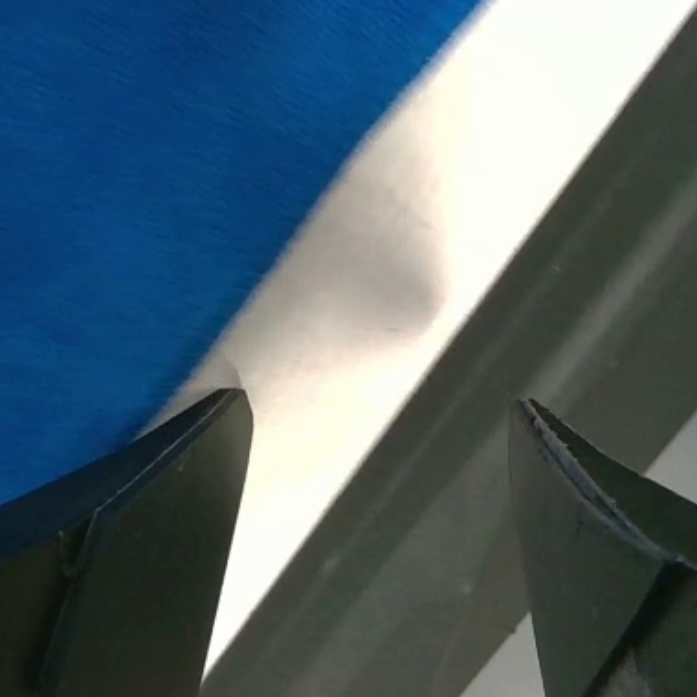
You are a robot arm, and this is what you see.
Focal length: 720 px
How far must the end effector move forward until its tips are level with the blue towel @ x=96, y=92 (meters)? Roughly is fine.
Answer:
0.01 m
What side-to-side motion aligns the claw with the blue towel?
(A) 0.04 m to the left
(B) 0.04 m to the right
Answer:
A
